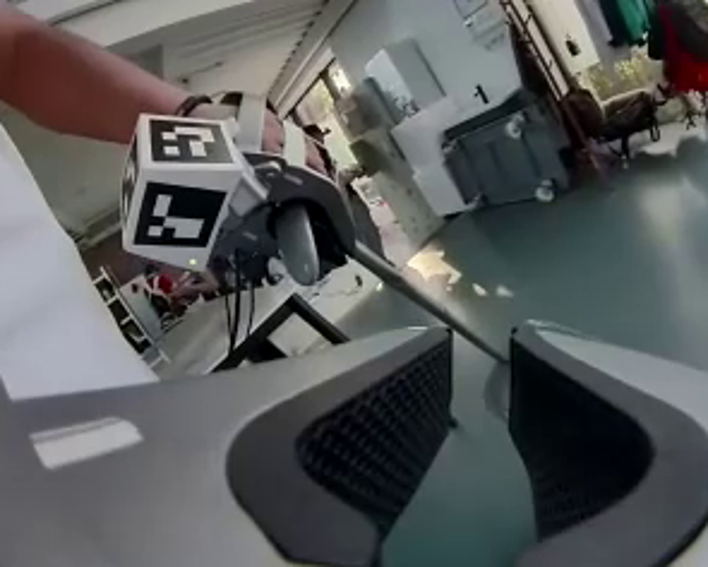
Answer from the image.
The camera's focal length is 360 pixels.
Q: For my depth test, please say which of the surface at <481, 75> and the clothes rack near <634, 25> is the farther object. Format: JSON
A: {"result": "surface at <481, 75>"}
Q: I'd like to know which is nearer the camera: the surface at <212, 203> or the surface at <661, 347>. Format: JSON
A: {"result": "surface at <212, 203>"}
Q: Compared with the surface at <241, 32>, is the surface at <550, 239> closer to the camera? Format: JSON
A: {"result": true}
